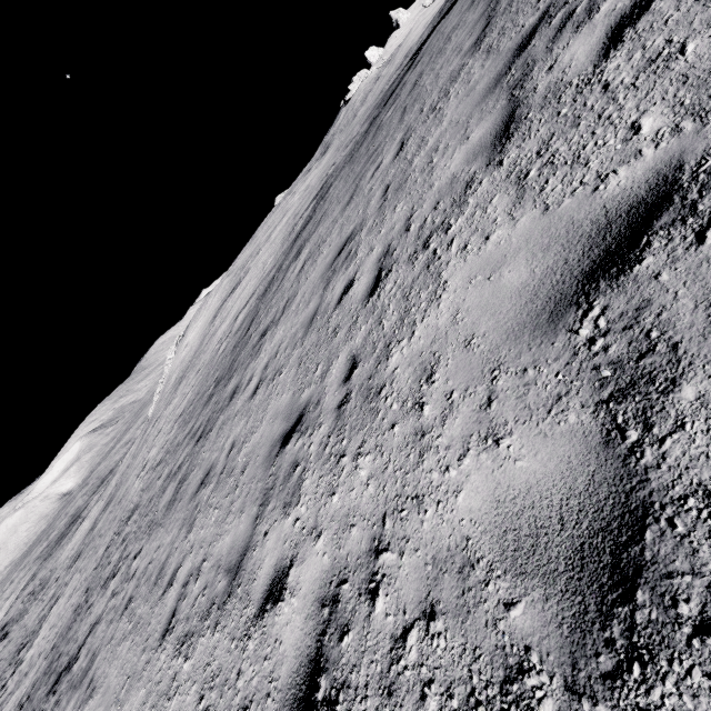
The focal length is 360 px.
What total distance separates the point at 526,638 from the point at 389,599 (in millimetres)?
926

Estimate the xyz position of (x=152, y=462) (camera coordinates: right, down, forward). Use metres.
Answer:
(-10.27, 5.43, 18.02)

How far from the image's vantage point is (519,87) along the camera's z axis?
160 inches

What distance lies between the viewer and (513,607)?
167cm

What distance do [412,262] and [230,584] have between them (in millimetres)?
4396

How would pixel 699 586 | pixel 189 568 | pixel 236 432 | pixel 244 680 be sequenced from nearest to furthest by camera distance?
pixel 699 586, pixel 244 680, pixel 189 568, pixel 236 432

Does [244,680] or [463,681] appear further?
[244,680]

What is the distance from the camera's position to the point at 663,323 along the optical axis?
1700mm

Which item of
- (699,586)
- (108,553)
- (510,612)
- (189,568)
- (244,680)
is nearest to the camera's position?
(699,586)

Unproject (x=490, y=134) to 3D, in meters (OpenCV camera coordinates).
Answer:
(1.56, -2.54, 4.10)

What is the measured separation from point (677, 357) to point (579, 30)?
12.7 feet

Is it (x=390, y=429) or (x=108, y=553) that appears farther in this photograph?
(x=108, y=553)

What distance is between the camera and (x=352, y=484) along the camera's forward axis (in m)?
3.14

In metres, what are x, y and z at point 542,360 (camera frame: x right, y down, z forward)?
(1.13, 0.03, 2.15)

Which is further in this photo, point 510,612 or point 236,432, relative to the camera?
point 236,432

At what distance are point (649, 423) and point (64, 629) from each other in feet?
73.6

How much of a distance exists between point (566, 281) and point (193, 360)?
2946 cm

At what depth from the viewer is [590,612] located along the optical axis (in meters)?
1.43

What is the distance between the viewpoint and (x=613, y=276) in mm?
2023

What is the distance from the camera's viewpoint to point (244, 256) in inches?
1404

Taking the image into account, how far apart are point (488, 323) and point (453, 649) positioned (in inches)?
78.8

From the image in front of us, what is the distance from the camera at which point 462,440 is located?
237 centimetres

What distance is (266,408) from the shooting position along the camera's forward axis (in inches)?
255
